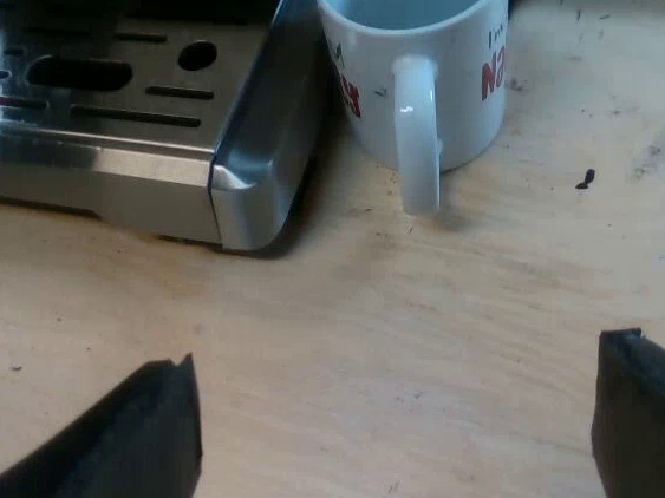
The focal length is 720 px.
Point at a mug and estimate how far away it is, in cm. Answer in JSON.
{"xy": [415, 60], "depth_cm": 29.3}
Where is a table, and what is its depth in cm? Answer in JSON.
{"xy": [344, 308], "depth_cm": 33.0}
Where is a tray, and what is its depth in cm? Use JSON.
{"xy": [131, 119], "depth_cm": 33.3}
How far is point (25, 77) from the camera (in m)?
0.355
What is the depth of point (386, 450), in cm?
29.4
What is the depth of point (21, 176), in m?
0.344
